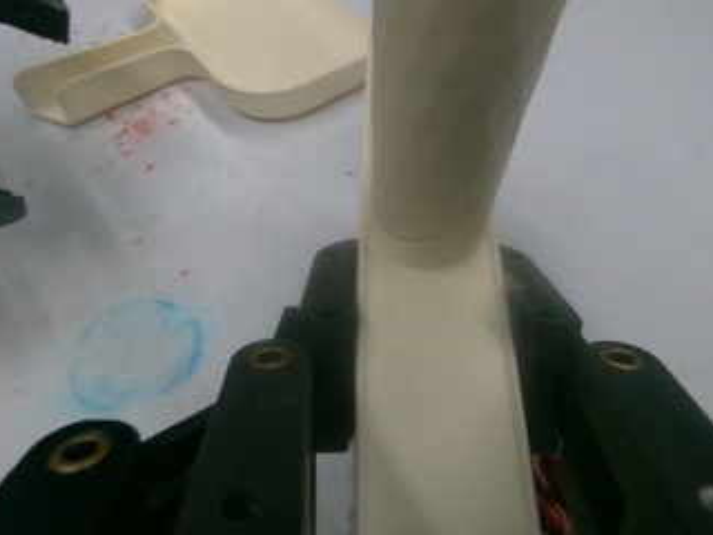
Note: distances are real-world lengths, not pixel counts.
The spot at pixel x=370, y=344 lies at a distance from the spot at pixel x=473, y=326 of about 1.9 cm.
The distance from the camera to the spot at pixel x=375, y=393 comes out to 8.0 cm.
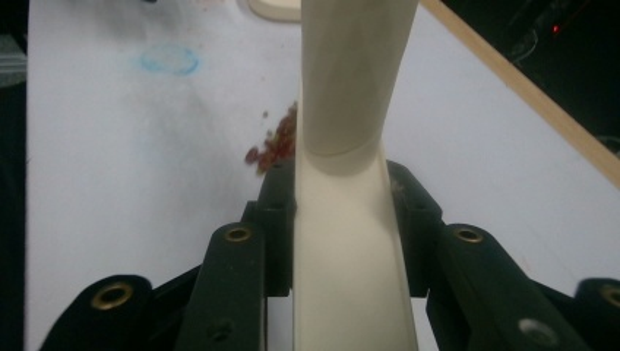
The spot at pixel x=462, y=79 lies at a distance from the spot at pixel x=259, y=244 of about 40.5 cm.
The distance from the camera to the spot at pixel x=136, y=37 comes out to 29.9 cm.
